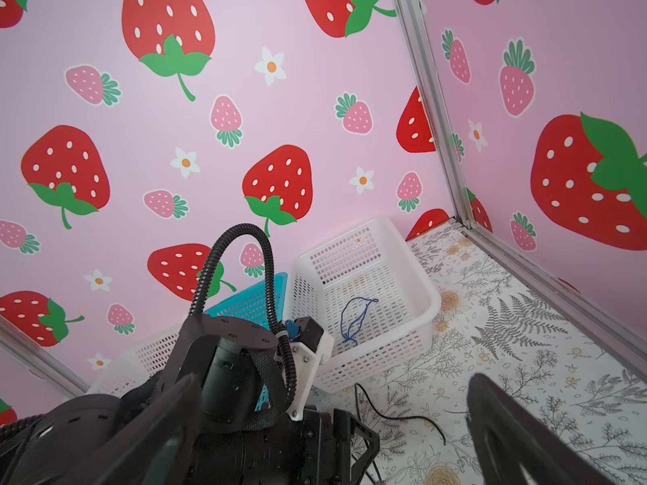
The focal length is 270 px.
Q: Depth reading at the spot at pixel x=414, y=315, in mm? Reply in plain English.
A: Seen from the camera, the spot at pixel x=414, y=315 lies at a depth of 491 mm.
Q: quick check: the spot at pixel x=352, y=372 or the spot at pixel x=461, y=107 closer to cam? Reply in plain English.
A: Of the spot at pixel x=352, y=372 and the spot at pixel x=461, y=107, the shallower in depth is the spot at pixel x=352, y=372.
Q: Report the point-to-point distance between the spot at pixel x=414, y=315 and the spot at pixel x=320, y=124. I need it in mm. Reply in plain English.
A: A straight line from the spot at pixel x=414, y=315 to the spot at pixel x=320, y=124 would be 430 mm long.
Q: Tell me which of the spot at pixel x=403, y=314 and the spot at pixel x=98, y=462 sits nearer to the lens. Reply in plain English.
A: Comparing the spot at pixel x=403, y=314 and the spot at pixel x=98, y=462, the smaller distance from the camera belongs to the spot at pixel x=98, y=462.
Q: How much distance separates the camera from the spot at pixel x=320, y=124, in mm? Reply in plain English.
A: The spot at pixel x=320, y=124 sits 611 mm from the camera.
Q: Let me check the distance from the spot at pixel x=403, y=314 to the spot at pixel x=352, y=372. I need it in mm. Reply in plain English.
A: Measured in 3D, the distance from the spot at pixel x=403, y=314 to the spot at pixel x=352, y=372 is 152 mm.
